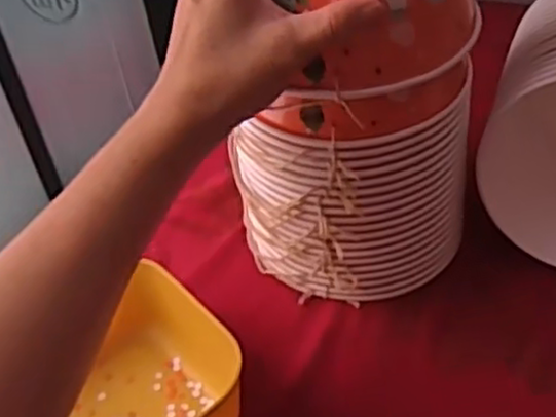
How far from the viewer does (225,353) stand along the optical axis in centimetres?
44.1

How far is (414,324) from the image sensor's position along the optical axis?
504mm

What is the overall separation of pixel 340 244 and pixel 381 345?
0.259ft

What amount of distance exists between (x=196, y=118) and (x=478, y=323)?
255 mm

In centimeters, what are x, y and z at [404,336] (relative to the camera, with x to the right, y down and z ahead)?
(8.7, 8.7, 49.8)

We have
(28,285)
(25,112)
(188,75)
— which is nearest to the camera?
(28,285)

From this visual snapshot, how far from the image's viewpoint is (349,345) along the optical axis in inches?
19.72

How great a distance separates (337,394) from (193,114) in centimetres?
21.8

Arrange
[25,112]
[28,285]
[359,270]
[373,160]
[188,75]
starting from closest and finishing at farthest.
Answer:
[28,285] → [188,75] → [373,160] → [359,270] → [25,112]

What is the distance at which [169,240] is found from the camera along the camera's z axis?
0.592 meters

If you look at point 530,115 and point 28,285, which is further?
point 530,115

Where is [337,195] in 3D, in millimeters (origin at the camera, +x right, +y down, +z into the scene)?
(38, -8, 450)

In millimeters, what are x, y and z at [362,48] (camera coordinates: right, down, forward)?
(46, -87, 388)

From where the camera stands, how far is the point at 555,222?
53.3cm

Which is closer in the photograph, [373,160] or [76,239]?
[76,239]

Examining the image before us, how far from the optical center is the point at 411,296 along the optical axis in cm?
52.0

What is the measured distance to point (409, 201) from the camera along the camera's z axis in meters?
0.473

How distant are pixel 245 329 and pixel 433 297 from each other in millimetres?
134

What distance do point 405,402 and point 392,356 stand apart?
34mm

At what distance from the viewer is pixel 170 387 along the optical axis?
49.3cm

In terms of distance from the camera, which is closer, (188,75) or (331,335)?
(188,75)

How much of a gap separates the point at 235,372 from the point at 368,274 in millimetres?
113

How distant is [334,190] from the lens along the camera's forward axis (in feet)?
1.469
